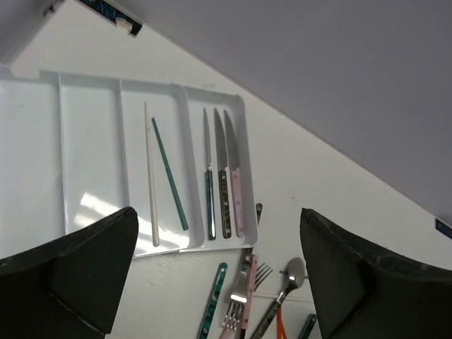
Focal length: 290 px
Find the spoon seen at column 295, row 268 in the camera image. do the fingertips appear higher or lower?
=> Higher.
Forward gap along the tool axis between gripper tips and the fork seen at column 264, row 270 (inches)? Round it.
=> About 5 in.
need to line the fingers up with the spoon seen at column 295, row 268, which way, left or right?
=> Right.
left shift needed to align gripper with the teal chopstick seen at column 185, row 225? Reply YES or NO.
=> YES.
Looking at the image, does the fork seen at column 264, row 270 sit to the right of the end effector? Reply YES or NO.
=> YES.
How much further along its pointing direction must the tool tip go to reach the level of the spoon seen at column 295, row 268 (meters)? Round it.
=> About 0.13 m.
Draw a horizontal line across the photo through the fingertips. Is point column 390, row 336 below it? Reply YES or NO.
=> YES.
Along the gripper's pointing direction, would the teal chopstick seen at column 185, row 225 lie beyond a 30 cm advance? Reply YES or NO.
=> NO.
